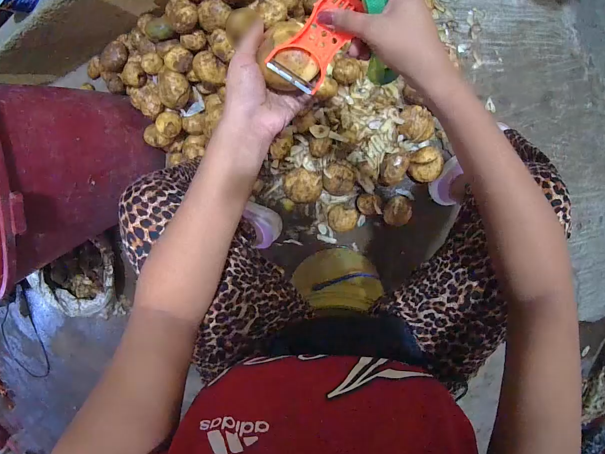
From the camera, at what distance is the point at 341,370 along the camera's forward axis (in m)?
0.255

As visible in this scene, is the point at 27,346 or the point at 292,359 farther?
the point at 27,346

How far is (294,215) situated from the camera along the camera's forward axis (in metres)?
0.769

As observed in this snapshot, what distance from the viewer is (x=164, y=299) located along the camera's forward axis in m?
0.267

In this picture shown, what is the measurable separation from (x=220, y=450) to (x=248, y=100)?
284 millimetres

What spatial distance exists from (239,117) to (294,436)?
10.53 inches

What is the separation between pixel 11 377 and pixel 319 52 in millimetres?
2506

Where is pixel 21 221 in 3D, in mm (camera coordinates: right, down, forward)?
(-377, -4, 289)

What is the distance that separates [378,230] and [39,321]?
1495mm

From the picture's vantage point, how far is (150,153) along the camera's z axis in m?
0.688

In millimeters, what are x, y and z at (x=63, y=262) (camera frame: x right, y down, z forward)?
(-784, 129, 793)

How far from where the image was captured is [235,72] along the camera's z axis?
25.8 cm

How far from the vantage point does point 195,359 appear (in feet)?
1.233

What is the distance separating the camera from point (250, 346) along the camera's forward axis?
14.80 inches

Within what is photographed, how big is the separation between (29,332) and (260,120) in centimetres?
168.2

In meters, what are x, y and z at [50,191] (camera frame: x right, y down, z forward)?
(-0.403, -0.056, 0.375)

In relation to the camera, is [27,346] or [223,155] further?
[27,346]

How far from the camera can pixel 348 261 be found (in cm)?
72.5

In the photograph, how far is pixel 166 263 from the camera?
27.0cm

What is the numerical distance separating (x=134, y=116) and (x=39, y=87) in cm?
27.9
